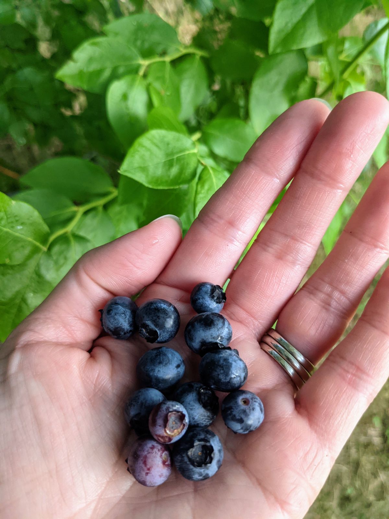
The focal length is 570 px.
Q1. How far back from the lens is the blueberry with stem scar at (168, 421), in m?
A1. 0.157 meters

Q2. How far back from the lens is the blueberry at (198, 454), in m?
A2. 0.157 meters

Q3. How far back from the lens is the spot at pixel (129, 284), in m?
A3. 0.191 meters

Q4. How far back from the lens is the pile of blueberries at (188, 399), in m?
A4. 0.166 meters

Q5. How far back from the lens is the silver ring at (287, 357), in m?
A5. 0.188 meters

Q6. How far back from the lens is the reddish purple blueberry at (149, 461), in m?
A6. 0.154 meters

